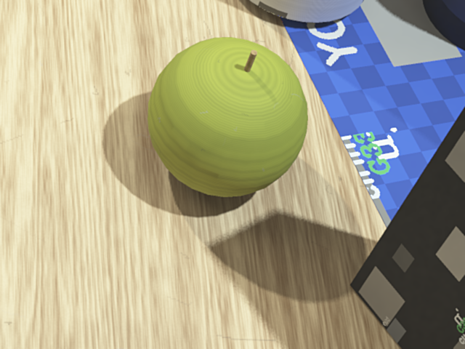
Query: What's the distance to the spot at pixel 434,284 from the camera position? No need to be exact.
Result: 46 cm.
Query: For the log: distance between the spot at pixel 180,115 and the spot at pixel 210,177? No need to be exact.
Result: Straight line: 3 cm.
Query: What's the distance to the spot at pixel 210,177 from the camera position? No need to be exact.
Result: Roughly 48 cm from the viewpoint.
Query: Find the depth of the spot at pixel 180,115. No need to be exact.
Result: The depth is 47 cm.
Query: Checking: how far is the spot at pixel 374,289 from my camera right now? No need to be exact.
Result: The camera is 49 cm from the spot at pixel 374,289.
